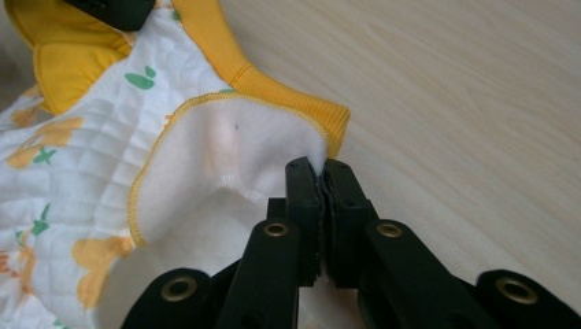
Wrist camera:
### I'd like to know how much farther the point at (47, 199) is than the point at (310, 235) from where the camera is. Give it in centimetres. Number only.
2.5

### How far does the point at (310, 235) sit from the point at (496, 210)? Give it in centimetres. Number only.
11.6

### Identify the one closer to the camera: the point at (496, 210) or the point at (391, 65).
point at (496, 210)

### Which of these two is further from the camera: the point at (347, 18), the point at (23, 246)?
point at (347, 18)

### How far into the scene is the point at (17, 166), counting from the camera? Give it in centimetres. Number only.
10.5

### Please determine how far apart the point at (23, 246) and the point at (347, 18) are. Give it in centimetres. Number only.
20.4

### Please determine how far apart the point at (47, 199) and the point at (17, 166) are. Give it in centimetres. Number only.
1.8

